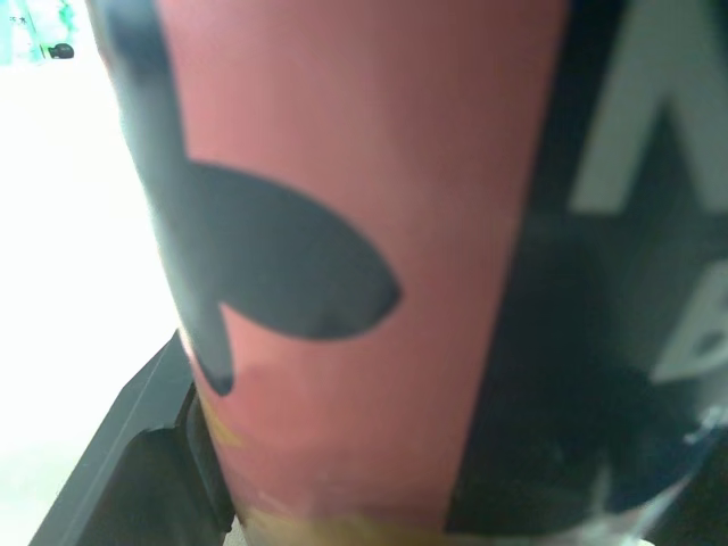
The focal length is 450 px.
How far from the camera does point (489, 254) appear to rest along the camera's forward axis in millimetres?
42

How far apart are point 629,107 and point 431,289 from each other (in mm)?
23

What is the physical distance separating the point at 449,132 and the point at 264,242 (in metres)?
0.02

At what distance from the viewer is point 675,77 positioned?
0.115ft

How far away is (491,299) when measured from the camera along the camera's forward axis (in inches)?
1.74

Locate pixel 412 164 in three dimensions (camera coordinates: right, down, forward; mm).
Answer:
(4, -9, 39)

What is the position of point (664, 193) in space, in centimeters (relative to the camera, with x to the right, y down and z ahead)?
(2.7, -0.7, 3.9)

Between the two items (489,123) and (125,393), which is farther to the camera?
(125,393)

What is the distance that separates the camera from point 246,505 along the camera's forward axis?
2.52 inches

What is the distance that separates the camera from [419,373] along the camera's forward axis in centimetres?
5.0

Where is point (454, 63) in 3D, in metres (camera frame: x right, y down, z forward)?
(0.007, -0.016, 0.035)

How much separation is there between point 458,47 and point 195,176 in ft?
0.09

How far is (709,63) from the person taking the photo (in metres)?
0.03

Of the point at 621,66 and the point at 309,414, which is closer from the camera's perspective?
the point at 621,66

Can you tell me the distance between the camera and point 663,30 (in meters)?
0.03

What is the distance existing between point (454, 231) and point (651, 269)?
2.0 cm

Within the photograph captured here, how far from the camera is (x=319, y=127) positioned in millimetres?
39

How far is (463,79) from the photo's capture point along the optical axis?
3.5 cm

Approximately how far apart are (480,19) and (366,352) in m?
0.03

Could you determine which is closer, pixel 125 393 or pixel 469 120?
pixel 469 120
